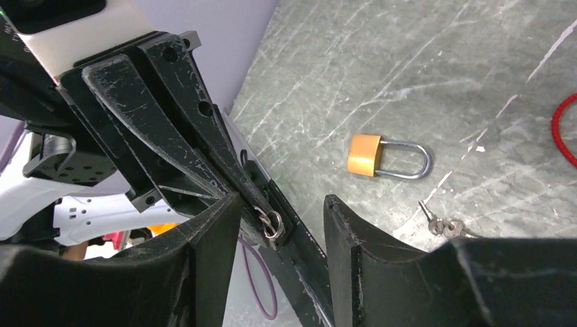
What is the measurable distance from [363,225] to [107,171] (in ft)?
0.88

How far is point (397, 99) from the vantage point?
39.9 centimetres

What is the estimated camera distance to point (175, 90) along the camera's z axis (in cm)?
15.7

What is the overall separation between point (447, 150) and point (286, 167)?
0.29m

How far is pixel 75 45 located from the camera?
0.478 feet

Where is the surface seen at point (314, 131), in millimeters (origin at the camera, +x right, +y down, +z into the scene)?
(36, -52, 512)

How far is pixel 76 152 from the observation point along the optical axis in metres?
0.24

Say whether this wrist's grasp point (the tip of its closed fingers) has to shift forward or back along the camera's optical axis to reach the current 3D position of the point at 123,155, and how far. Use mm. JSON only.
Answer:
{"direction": "forward", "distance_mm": 27}

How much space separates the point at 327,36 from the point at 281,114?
0.546 ft

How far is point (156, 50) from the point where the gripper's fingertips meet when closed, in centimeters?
10.0

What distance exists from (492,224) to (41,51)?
383 millimetres

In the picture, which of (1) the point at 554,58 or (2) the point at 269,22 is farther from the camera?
(2) the point at 269,22

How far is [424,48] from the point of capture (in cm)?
37.8

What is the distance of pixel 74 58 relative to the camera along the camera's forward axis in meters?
0.15

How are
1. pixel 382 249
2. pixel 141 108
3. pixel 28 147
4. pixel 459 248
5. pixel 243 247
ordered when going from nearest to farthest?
pixel 459 248, pixel 382 249, pixel 141 108, pixel 28 147, pixel 243 247

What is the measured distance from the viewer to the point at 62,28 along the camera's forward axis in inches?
5.58

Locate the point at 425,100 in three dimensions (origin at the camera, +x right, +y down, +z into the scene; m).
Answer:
(0.166, -0.077, 0.370)

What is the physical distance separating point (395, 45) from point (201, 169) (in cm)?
35.8

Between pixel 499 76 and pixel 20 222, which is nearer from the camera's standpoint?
pixel 499 76

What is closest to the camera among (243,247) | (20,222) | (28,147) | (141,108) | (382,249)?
(382,249)

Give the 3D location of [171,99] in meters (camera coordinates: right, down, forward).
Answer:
(-0.066, -0.034, 0.159)

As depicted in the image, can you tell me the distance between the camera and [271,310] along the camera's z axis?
54.2 cm

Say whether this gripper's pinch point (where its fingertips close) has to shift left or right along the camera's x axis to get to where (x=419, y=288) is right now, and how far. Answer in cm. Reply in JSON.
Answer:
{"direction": "right", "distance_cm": 2.5}

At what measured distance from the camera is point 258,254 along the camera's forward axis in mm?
591

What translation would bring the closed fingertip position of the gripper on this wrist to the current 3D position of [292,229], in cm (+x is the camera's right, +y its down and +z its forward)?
(0.4, 10.0, 37.5)

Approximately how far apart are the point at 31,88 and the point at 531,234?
0.42 m

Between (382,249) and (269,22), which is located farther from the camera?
(269,22)
